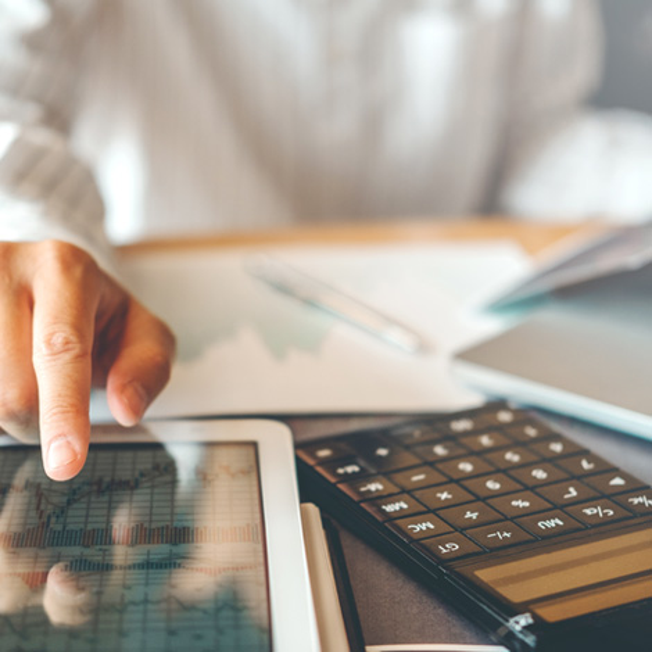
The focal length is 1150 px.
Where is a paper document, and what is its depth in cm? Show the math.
Position in the image: (312, 341)
Edge pixels: (96, 396), (525, 275)
Apparent size = sqrt((525 - 96)^2 + (396 - 275)^2) = 446 px
Physical size ≈ 24.9 cm
Distance from the camera = focal length * physical size / apparent size = 1150 * 24.9 / 446 = 64.2 cm
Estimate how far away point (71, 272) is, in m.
0.522
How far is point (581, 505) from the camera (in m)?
0.469
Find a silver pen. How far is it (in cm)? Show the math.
Position in the image: (333, 303)
Edge pixels: (247, 261), (425, 348)
Apparent size = sqrt((425 - 247)^2 + (348 - 261)^2) = 198 px
Physical size ≈ 11.5 cm
Distance from the camera = focal length * physical size / apparent size = 1150 * 11.5 / 198 = 66.8 cm
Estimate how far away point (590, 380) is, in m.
0.557
